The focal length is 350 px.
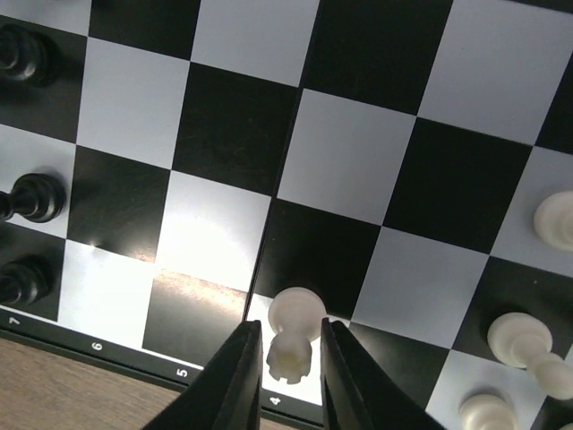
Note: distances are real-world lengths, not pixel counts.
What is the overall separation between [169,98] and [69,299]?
7.7cm

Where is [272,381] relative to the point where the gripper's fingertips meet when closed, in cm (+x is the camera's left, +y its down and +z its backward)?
(0.6, 2.1, -2.1)

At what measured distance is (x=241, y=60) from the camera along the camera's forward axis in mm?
97

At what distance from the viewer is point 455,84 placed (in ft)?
0.300

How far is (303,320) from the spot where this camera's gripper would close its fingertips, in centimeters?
0.9

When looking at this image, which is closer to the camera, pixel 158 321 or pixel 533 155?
pixel 533 155

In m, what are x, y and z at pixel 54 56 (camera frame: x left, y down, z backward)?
(0.068, -0.047, -0.103)

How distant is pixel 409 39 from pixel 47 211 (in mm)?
117

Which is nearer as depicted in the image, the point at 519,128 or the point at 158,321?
the point at 519,128

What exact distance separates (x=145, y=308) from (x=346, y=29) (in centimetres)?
10.5

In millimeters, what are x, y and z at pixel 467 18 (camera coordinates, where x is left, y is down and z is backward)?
(-47, -50, -88)

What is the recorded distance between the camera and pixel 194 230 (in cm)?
10.9

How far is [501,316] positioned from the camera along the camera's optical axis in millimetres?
102

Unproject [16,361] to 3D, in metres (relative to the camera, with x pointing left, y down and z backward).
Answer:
(0.115, 0.063, -0.148)

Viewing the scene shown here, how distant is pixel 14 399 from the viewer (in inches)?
5.97

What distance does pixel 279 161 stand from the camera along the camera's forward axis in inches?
3.98

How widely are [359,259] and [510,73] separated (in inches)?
2.49

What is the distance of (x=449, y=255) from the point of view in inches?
3.96

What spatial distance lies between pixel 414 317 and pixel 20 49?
13.7 centimetres

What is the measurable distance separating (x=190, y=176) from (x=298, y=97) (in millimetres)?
40

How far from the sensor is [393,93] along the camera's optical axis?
0.307 feet

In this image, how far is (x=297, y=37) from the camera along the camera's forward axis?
9.4 cm

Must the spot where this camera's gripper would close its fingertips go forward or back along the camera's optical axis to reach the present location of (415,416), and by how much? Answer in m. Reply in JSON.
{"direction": "back", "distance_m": 0.044}

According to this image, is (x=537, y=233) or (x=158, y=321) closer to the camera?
(x=537, y=233)

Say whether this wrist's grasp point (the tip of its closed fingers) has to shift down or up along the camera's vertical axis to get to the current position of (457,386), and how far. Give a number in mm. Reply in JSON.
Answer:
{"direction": "down", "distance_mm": 19}
